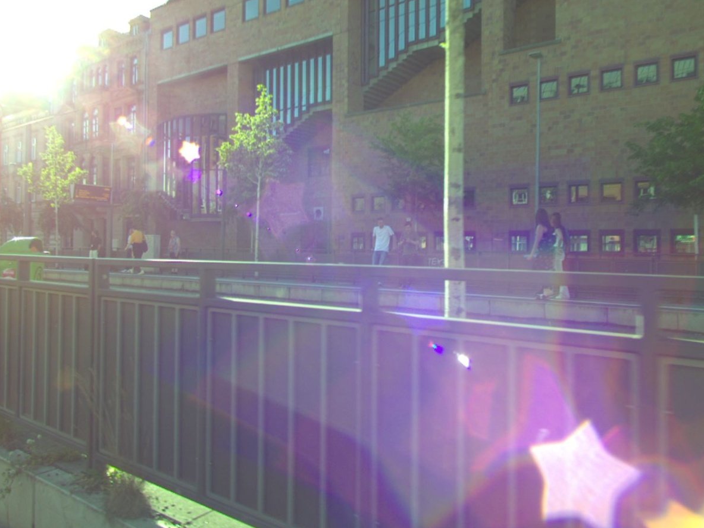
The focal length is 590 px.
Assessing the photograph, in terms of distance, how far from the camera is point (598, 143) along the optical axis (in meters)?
25.1

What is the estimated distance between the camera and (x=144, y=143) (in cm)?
4184

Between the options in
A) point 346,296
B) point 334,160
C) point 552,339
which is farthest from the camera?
point 334,160

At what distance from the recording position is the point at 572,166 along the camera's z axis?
2567 centimetres

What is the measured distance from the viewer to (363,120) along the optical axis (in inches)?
1232

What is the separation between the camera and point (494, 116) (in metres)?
27.4

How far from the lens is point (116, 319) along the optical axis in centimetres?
755

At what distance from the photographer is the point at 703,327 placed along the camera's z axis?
994 centimetres

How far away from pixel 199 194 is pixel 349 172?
1384 cm

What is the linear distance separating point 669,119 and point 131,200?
29.2 m

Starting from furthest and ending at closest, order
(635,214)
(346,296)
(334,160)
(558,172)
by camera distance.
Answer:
(334,160), (558,172), (635,214), (346,296)

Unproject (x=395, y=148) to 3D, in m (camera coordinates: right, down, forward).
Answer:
(1.85, -4.94, 26.35)

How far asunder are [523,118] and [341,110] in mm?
9855

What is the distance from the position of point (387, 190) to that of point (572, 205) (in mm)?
8762

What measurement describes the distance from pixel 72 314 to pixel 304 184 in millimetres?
27529

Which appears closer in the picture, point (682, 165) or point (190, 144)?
point (682, 165)

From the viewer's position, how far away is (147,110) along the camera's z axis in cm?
4178

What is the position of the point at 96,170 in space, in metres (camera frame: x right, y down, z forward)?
(-19.89, -7.00, 43.78)

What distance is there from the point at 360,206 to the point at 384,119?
513 centimetres

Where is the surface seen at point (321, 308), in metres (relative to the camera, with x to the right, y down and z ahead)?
(-0.69, 0.94, 13.03)

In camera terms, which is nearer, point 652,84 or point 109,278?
point 109,278

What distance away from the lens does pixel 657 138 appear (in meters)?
21.1

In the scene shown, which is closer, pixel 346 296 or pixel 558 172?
pixel 346 296
